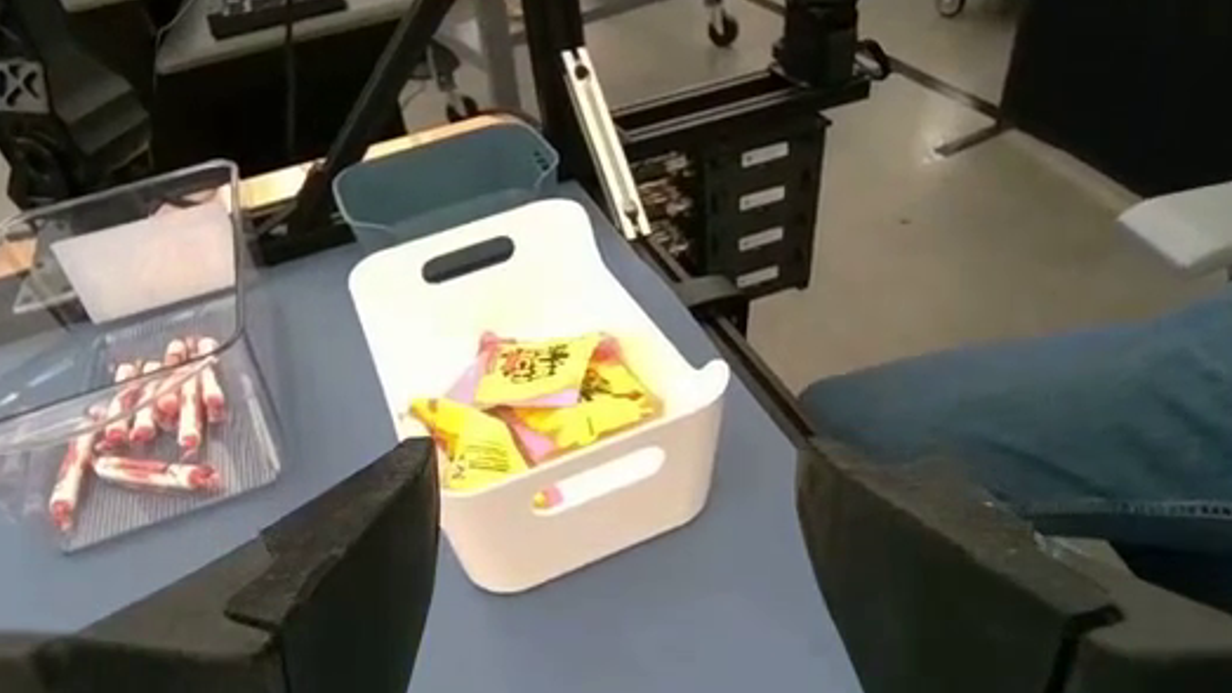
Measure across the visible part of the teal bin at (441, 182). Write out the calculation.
Physical size ≈ 16.2 cm
Edges: (339, 213), (550, 145)
Size in the image = sqrt((550 - 339)^2 + (213 - 145)^2) = 222 px
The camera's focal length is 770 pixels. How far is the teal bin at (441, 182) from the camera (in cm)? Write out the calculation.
Depth = focal length * physical size / size in the image = 770 * 16.2 / 222 = 56.2 cm
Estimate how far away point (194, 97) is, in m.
0.858
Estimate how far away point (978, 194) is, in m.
2.007
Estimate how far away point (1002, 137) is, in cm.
221.8
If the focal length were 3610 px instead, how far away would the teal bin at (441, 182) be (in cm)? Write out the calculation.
Depth = focal length * physical size / size in the image = 3610 * 16.2 / 222 = 263.4 cm
